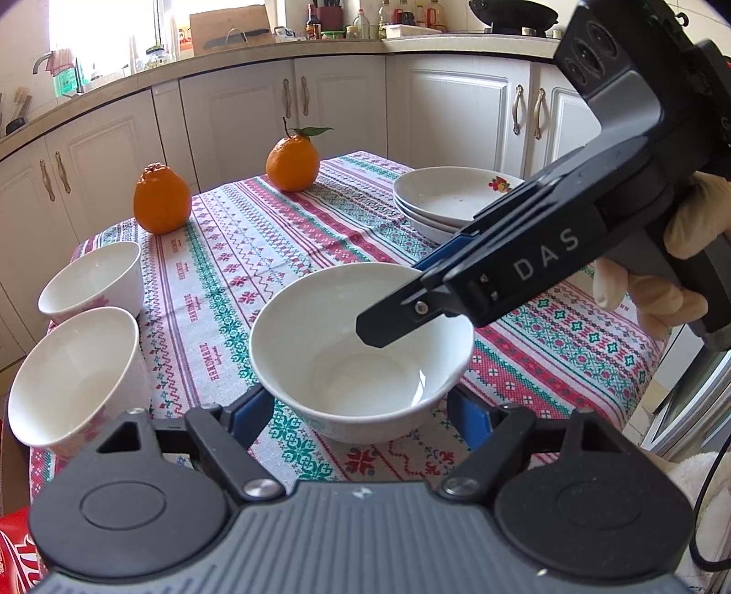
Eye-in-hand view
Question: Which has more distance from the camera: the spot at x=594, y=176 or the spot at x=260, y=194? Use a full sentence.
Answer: Comparing the spot at x=594, y=176 and the spot at x=260, y=194, the more distant object is the spot at x=260, y=194.

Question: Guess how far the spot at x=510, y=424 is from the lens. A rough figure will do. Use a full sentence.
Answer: The spot at x=510, y=424 has a depth from the camera of 87 mm.

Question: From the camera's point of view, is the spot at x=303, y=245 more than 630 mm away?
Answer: no

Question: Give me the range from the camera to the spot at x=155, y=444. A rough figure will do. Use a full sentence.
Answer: The image puts the spot at x=155, y=444 at a depth of 70 mm.

